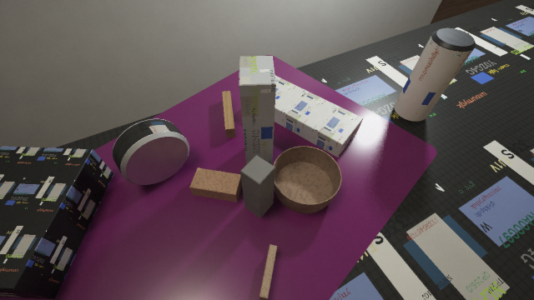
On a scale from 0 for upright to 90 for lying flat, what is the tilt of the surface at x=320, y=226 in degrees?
90

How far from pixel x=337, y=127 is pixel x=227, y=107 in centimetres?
17

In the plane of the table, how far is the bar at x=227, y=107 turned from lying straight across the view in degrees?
81

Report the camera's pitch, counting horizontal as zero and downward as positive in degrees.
52

